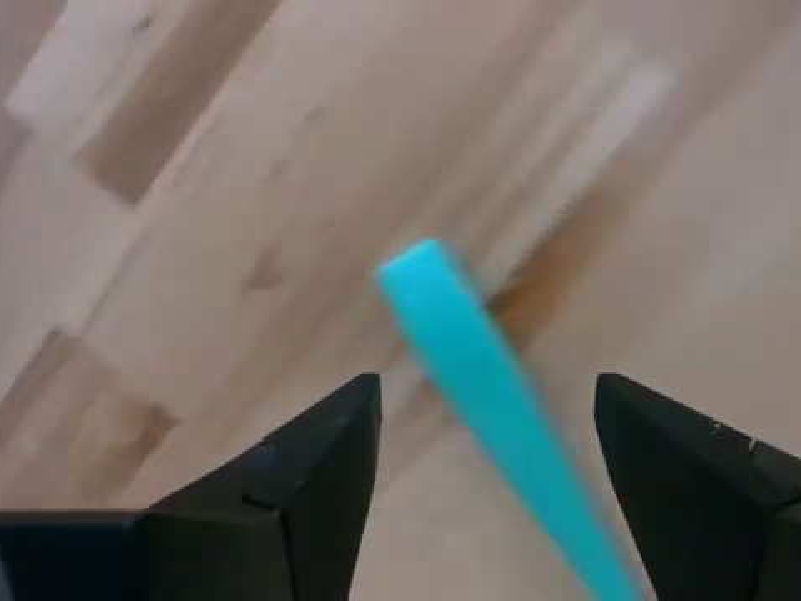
Distance, please: fingertips to the teal handle at 463,349.
1: 0.007 meters 2: 0.014 meters 3: 0.029 meters
3
